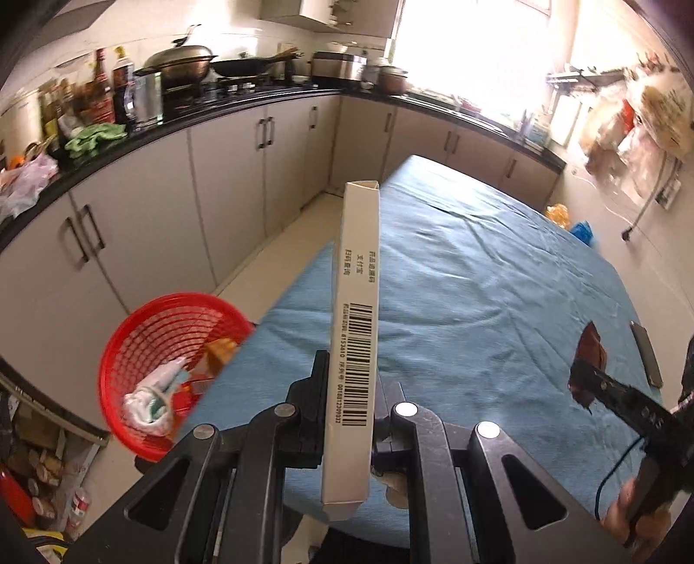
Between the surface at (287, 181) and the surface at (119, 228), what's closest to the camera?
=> surface at (119, 228)
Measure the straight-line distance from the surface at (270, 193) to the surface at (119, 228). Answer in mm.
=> 777
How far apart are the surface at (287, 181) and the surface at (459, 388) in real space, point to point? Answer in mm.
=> 1299
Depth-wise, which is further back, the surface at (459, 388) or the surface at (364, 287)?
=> surface at (459, 388)
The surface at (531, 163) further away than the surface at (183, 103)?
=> Yes
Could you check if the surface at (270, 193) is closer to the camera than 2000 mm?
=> Yes
